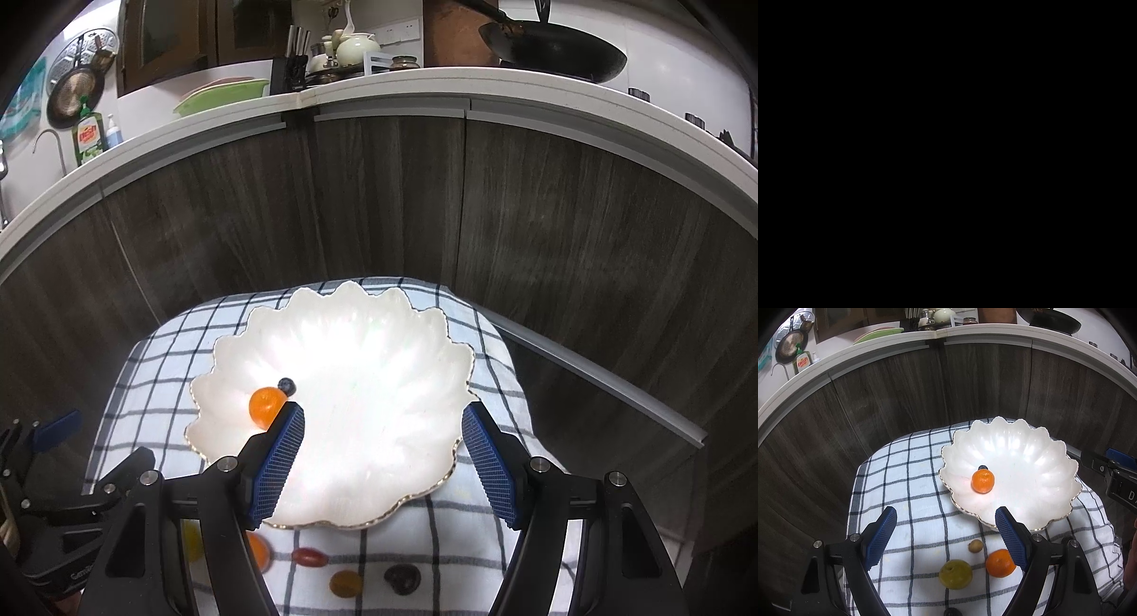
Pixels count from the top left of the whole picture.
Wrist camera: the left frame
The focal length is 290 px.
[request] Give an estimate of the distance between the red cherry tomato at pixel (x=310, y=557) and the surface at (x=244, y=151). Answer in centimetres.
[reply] 64.5 cm
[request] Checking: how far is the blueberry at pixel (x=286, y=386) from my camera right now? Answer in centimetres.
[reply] 31.1 cm
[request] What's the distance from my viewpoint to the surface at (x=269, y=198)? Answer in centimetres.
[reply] 55.9 cm
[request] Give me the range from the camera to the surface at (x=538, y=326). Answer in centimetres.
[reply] 42.8 cm
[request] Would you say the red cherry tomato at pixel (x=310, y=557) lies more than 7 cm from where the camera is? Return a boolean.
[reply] true
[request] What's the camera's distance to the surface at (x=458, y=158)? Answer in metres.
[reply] 0.365 m
